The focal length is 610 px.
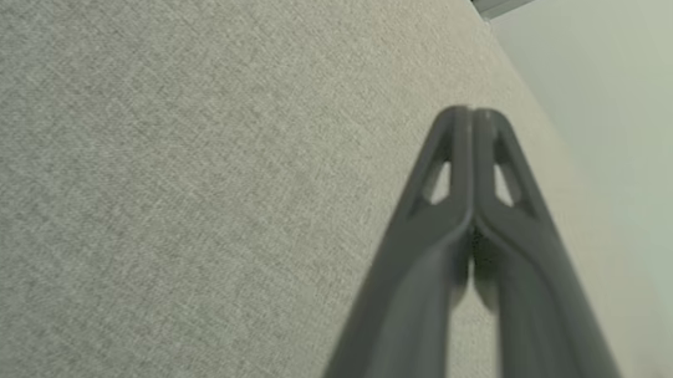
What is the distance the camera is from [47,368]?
0.18 m

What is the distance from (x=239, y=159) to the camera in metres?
0.24

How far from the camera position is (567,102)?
96.2cm

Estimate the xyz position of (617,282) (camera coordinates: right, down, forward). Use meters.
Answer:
(0.268, 0.092, 0.560)

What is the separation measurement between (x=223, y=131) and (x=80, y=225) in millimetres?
61

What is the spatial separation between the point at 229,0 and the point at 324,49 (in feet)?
0.18

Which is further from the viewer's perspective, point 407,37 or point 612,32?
point 612,32

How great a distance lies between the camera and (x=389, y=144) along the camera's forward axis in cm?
31.1

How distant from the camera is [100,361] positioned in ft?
0.63

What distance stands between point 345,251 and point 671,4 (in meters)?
0.77

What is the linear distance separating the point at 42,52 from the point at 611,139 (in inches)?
38.20

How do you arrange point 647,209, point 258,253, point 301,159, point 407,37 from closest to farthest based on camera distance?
point 258,253
point 301,159
point 407,37
point 647,209

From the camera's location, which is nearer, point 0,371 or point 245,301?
point 0,371

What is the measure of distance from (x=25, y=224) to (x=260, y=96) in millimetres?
99

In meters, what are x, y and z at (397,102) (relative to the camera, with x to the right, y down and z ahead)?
(0.033, -0.047, 0.327)

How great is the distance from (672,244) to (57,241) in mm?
1171

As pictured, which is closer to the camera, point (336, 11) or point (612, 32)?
point (336, 11)

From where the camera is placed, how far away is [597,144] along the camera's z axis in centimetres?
100.0

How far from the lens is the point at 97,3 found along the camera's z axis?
0.684 feet

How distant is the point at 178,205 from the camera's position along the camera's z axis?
216 millimetres

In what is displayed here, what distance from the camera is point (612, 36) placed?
855mm

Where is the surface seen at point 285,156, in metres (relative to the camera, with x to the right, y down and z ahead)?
(-0.020, -0.014, 0.254)

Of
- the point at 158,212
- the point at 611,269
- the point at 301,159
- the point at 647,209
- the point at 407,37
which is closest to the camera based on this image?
the point at 158,212
